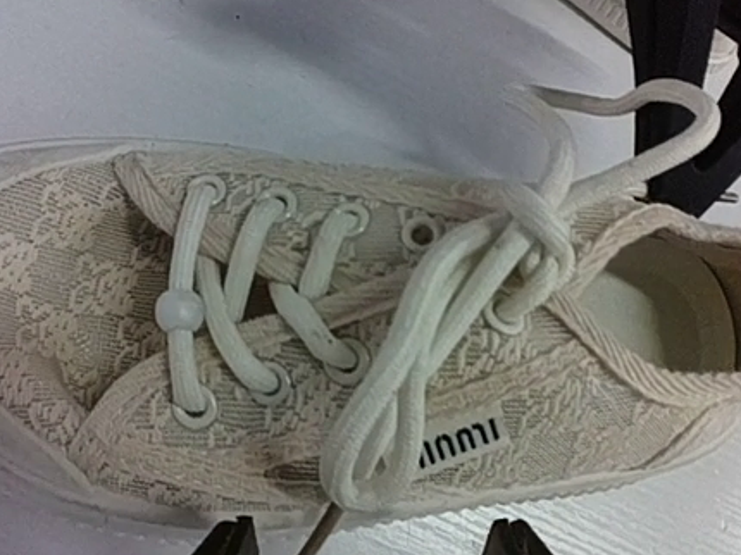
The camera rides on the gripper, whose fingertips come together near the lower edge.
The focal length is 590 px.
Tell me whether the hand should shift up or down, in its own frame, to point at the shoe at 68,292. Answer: Up
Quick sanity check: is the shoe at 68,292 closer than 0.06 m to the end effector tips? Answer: Nope
